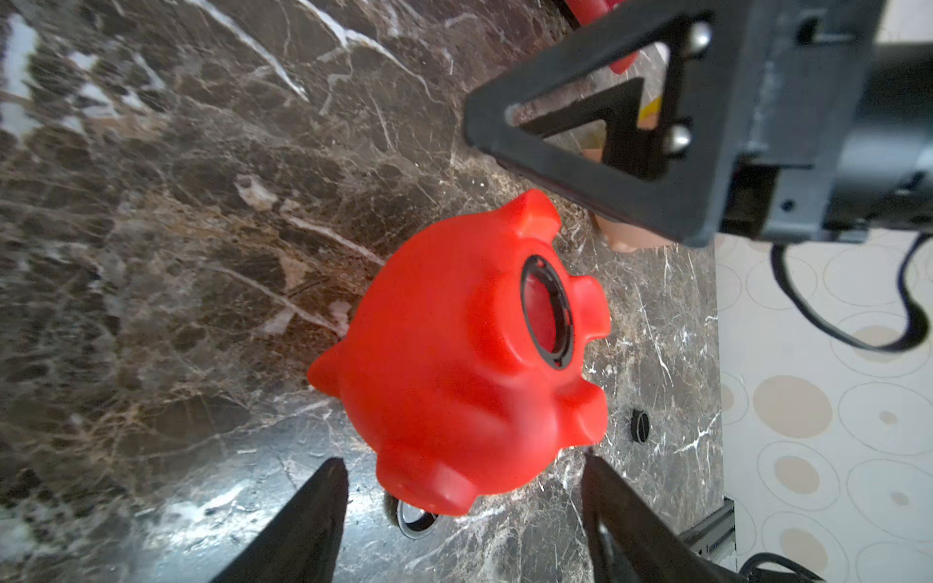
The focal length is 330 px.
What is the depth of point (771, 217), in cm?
9.1
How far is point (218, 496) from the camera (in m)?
0.13
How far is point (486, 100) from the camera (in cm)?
10.6
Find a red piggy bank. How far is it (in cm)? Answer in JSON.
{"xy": [452, 371], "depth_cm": 9.9}
